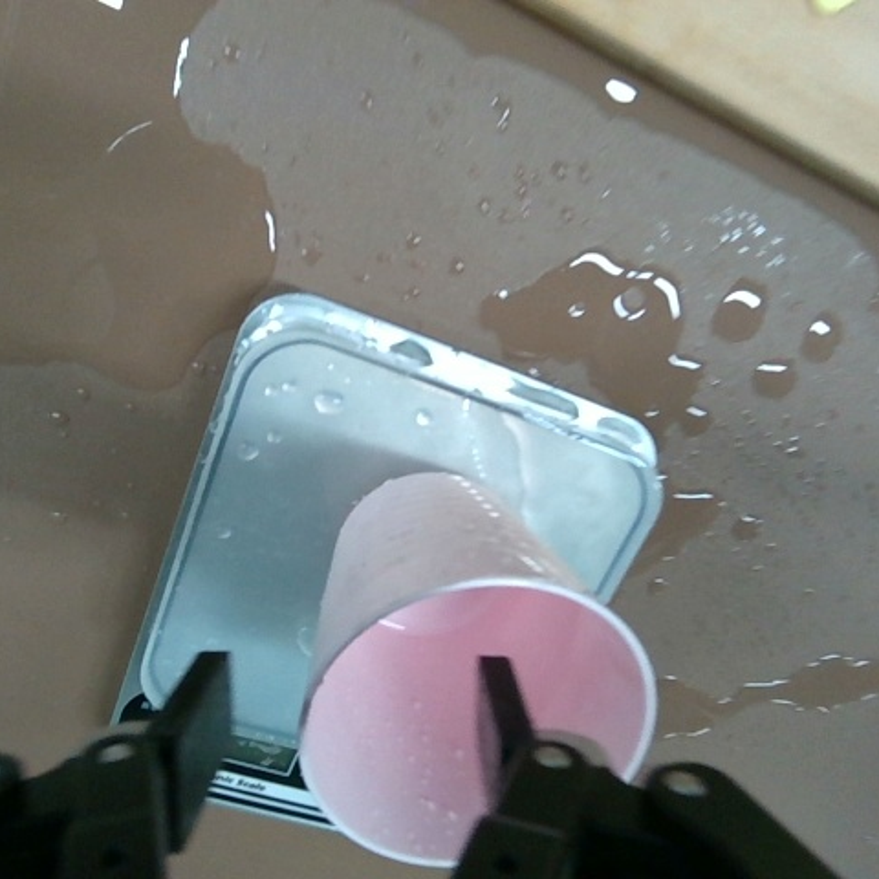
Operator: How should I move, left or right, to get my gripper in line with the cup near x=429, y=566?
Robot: Right.
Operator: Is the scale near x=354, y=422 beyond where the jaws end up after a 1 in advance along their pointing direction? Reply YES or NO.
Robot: YES.
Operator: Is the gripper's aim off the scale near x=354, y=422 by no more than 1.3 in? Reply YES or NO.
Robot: NO.
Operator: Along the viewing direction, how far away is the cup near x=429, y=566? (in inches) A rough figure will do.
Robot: 6 in.
